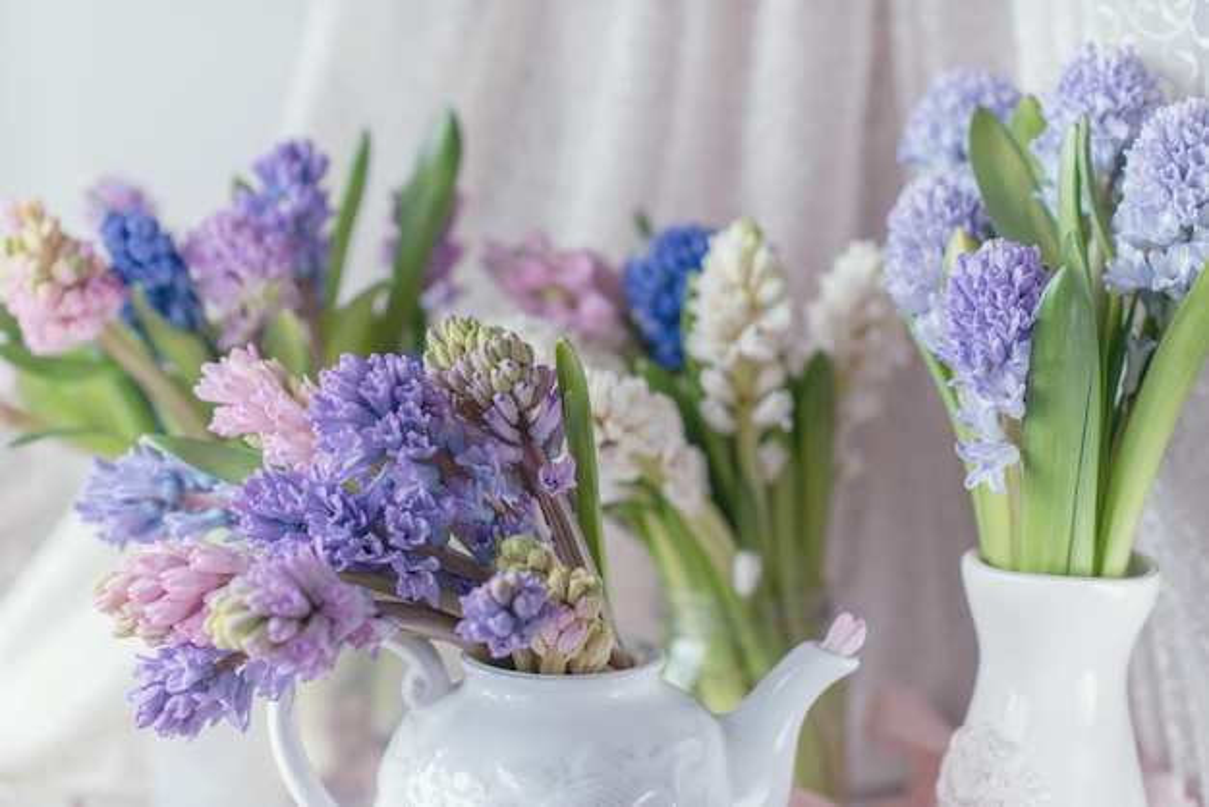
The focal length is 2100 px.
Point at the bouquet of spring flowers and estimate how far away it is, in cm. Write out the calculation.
Pixel: (723, 433)
Edges: (665, 230), (810, 786)
Size in pixels = sqrt((810 - 665)^2 + (786 - 230)^2) = 575 px
Physical size: about 29.3 cm
Depth = focal length * physical size / size in pixels = 2100 * 29.3 / 575 = 107.0 cm
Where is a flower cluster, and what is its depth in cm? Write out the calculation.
Pixel: (352, 526)
Edges: (97, 587), (572, 475)
Size in pixels = sqrt((572 - 97)^2 + (587 - 475)^2) = 488 px
Physical size: about 18.1 cm
Depth = focal length * physical size / size in pixels = 2100 * 18.1 / 488 = 77.9 cm
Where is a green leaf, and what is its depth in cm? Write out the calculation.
Pixel: (1063, 433)
Edges: (1055, 572), (1067, 267)
Size in pixels = sqrt((1067 - 1055)^2 + (572 - 267)^2) = 305 px
Physical size: about 12.4 cm
Depth = focal length * physical size / size in pixels = 2100 * 12.4 / 305 = 85.4 cm
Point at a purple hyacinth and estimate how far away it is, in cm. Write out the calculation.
Pixel: (991, 348)
Edges: (984, 481), (997, 240)
Size in pixels = sqrt((997 - 984)^2 + (481 - 240)^2) = 241 px
Physical size: about 9.6 cm
Depth = focal length * physical size / size in pixels = 2100 * 9.6 / 241 = 83.7 cm
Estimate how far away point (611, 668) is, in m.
0.837
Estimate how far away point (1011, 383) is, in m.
0.835
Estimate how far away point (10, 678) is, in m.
1.221
